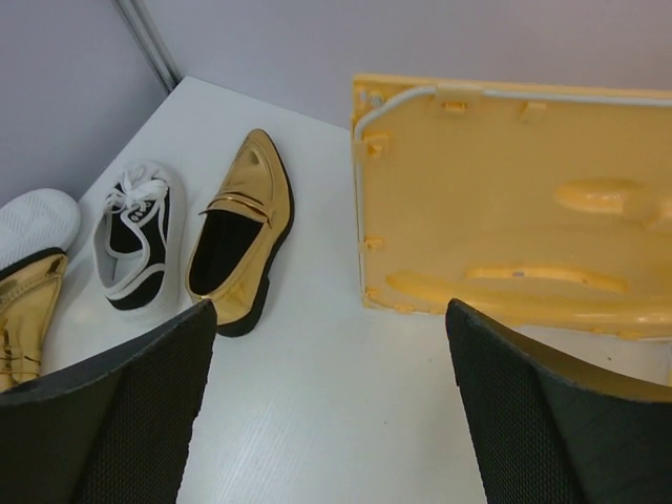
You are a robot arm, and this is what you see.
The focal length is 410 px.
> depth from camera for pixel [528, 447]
I'd estimate 8.6cm.
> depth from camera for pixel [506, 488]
I'd estimate 9.8cm.
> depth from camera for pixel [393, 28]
I'd estimate 44.8cm.
